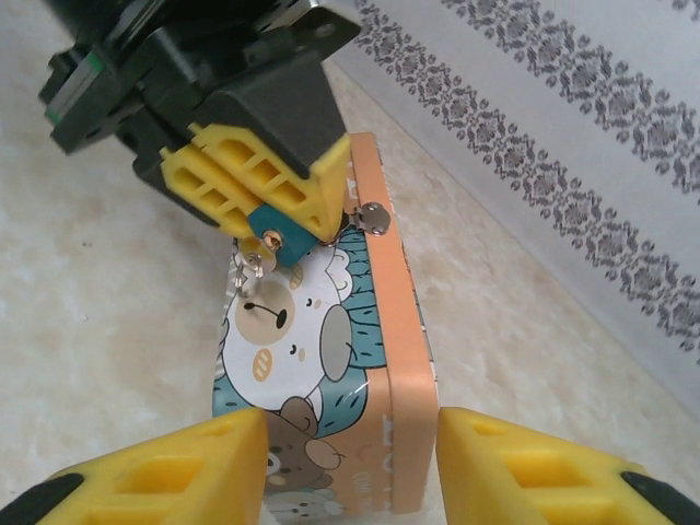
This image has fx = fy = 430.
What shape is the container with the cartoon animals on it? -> A rectangular box with rounded corners
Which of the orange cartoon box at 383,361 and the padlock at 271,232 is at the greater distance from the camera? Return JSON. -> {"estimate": "padlock"}
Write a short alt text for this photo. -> A black and yellow robotic gripper reaches to the latch of a box decorated with cartoon bears.
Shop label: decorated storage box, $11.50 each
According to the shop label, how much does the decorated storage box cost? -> $11.50
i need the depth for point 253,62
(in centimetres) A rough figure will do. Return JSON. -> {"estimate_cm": 14}
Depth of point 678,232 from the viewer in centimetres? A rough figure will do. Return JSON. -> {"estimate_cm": 52}
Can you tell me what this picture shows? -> A gripper with yellow fingers holds a small teal item by the metal latch of an orange box printed with cartoon bears, on a pale mottled surface beside a white and grey patterned area.
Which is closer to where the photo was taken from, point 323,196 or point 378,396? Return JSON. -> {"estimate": "point 378,396"}
